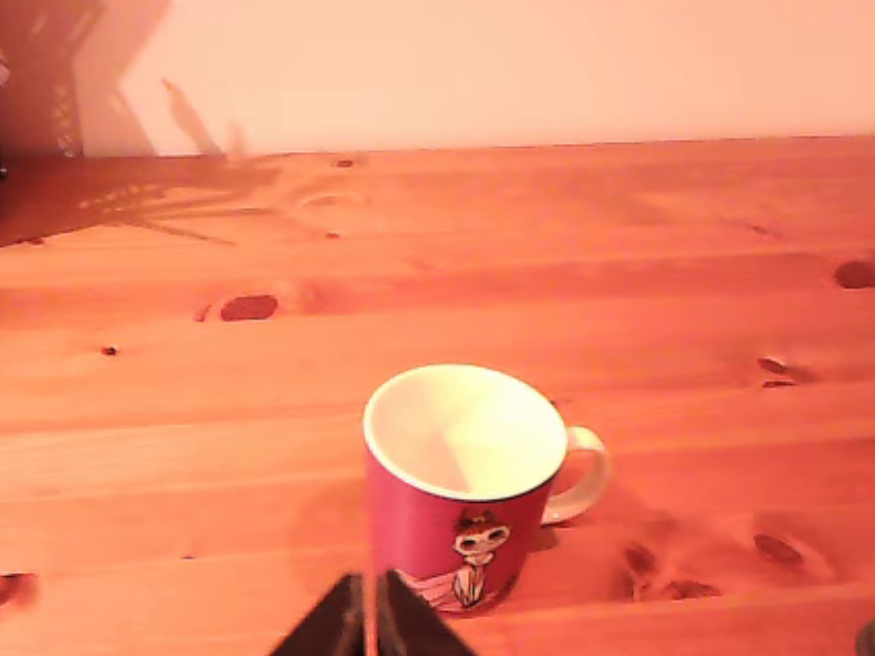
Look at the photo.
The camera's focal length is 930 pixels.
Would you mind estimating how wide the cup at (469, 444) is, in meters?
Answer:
0.087 m
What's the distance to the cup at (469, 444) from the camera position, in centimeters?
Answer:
42.9 cm
